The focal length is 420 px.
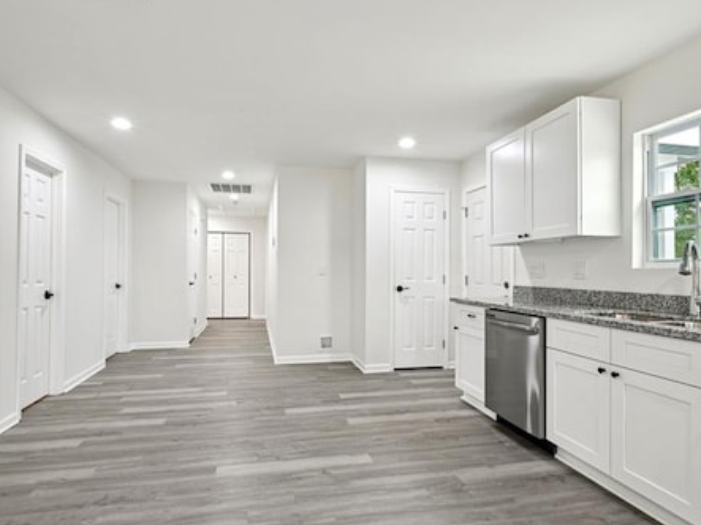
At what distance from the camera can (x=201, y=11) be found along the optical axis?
2092mm

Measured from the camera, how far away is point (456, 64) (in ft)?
8.89

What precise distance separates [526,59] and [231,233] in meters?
8.36

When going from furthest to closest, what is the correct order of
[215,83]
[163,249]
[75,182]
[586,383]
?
[163,249] > [75,182] > [215,83] > [586,383]

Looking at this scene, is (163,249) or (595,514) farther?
(163,249)

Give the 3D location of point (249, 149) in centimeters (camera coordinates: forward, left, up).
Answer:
(452, 111, 123)

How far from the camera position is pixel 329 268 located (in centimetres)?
537

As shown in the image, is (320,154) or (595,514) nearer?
(595,514)

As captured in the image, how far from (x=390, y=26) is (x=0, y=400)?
11.8 feet

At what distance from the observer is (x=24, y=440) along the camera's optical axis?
9.11 feet

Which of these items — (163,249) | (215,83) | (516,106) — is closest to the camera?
(215,83)

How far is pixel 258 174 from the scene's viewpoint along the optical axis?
570 cm

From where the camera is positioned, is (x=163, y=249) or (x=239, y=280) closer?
(x=163, y=249)

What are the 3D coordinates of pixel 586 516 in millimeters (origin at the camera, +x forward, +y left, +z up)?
(2082, -1136, -1231)

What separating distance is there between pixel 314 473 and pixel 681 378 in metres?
1.88

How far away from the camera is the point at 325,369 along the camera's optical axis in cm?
493

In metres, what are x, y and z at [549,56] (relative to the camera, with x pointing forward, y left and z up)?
(2.63, -1.21, 1.26)

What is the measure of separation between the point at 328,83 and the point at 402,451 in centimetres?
254

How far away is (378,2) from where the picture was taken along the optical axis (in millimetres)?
2055

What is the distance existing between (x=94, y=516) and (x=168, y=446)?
81cm

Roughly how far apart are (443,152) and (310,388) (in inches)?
116

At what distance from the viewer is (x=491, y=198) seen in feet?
12.8

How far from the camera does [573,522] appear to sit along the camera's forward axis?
2.03m
